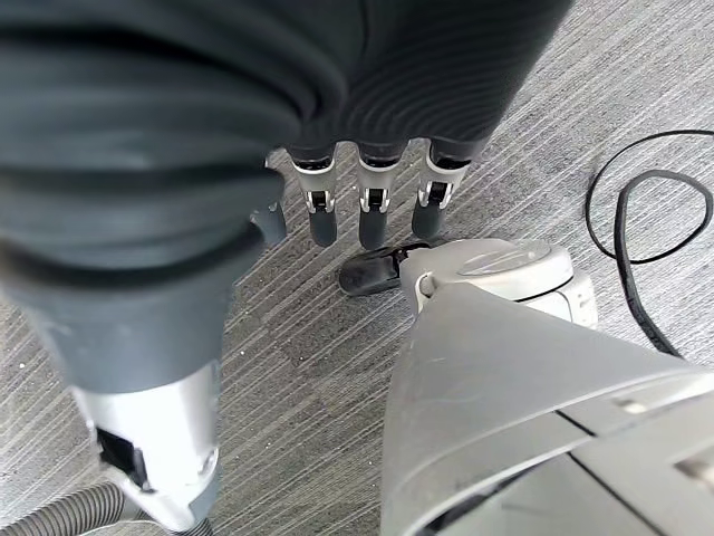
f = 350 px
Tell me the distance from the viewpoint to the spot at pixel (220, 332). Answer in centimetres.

That's 6.5 cm.

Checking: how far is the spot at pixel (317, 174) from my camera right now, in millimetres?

About 170 mm from the camera.

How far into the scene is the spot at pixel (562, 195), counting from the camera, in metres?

Depth: 0.542 m.

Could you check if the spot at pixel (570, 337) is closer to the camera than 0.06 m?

no

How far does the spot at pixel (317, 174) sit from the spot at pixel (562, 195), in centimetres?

Around 51.8 cm, point to point.

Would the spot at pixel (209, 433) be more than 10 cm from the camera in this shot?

no

